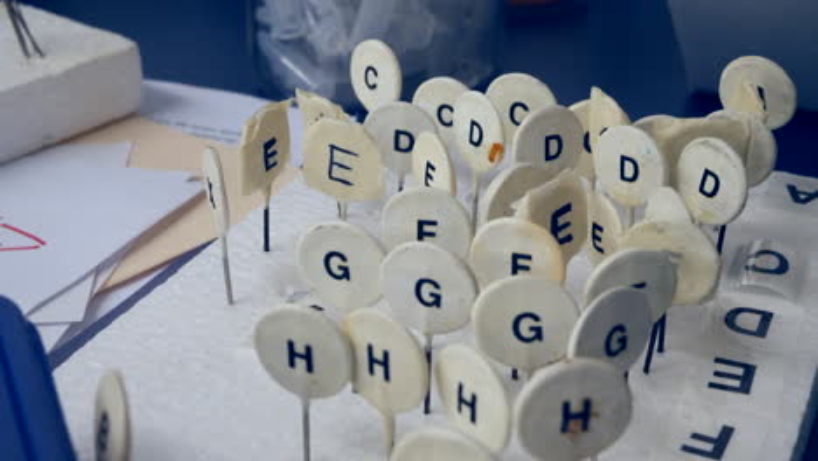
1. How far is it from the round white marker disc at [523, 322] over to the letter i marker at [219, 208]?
approx. 3.3 in
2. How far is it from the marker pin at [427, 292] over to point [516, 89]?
approx. 3.7 in
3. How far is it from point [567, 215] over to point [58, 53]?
approx. 7.1 in
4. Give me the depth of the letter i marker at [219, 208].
approx. 15.1 in
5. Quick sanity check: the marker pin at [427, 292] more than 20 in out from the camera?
no
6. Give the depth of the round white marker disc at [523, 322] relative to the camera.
approx. 13.1 in
